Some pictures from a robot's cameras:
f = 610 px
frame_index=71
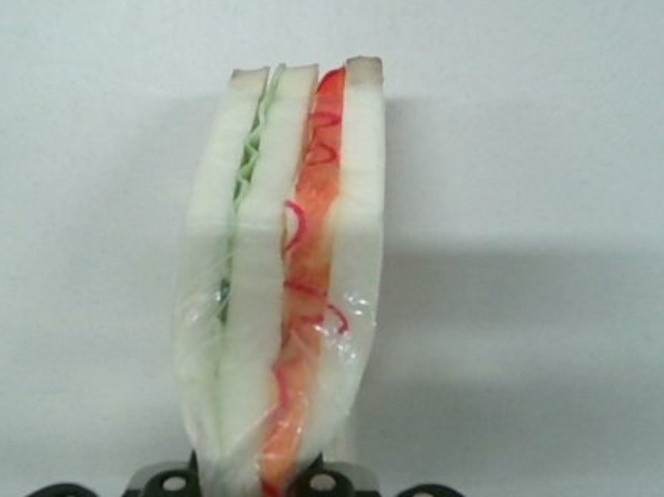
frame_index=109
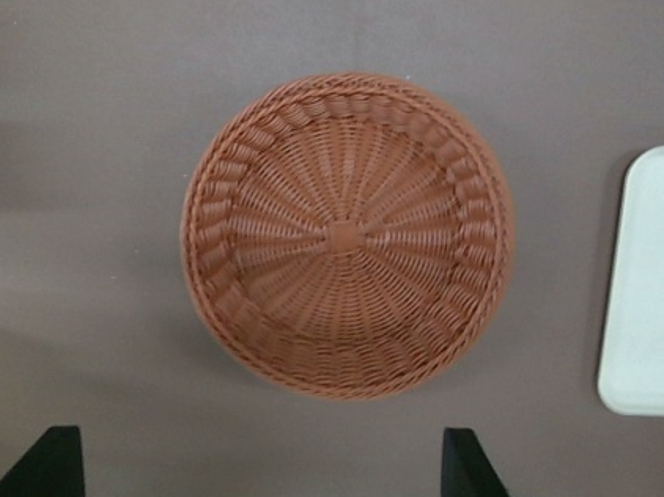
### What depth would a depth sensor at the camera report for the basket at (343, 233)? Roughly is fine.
577 millimetres

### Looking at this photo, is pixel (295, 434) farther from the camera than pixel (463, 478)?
yes

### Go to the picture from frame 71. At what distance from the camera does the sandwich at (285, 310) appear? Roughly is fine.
130 millimetres

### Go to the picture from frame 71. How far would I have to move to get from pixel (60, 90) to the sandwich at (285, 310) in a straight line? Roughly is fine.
145 millimetres

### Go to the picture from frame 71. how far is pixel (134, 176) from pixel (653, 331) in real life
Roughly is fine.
210 millimetres

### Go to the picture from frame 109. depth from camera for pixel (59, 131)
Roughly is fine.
569 millimetres

